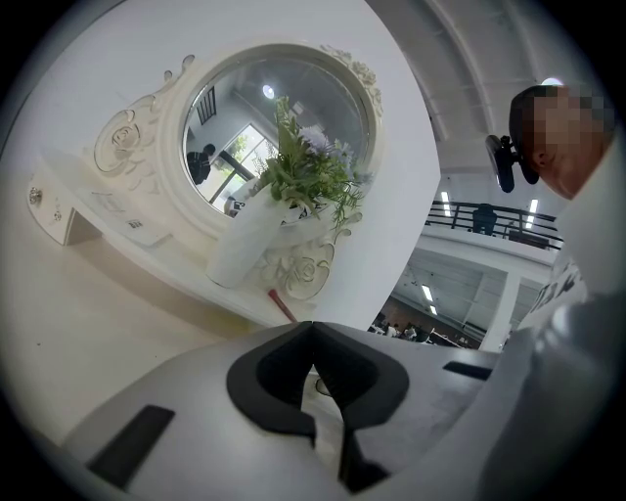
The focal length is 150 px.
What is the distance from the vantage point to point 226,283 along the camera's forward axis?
22.4cm

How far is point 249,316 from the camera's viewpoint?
20.7 centimetres

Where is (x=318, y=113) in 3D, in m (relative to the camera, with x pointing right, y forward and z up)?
(0.021, 0.330, 0.388)

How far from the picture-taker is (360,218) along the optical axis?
1.379ft

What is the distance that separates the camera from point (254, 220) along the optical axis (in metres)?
0.222

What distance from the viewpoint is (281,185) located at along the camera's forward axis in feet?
0.664

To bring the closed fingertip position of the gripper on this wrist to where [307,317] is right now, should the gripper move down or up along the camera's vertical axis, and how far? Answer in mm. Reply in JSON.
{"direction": "down", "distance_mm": 151}

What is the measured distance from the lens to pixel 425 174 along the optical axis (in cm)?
65.5

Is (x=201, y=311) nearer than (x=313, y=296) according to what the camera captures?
Yes

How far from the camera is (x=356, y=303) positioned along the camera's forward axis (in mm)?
556

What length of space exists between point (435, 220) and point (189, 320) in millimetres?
3536

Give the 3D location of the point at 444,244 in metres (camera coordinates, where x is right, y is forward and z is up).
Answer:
(2.173, 1.932, 0.098)

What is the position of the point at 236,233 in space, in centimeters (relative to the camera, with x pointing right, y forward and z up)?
(-11.8, 21.8, 2.7)

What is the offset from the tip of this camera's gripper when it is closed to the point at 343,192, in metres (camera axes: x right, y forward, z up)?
(0.041, 0.101, 0.141)

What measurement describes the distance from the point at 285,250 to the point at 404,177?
0.584m

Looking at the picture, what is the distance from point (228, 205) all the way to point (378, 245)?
1.641ft

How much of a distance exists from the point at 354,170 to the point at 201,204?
0.938ft

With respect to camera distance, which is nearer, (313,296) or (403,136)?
(313,296)

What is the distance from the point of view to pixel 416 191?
61.6 cm

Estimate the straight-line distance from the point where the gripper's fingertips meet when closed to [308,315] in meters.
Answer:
0.349

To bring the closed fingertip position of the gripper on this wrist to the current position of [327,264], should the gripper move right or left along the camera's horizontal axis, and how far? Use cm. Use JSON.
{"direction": "right", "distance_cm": 3.7}

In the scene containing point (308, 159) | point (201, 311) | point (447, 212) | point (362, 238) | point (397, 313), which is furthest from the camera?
point (397, 313)

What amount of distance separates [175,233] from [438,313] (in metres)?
6.162

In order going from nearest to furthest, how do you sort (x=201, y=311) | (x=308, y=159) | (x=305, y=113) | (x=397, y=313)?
(x=308, y=159), (x=201, y=311), (x=305, y=113), (x=397, y=313)

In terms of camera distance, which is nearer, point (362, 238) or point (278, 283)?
point (278, 283)

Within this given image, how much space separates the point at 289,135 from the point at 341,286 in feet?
1.420

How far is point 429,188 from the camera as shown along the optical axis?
71.8cm
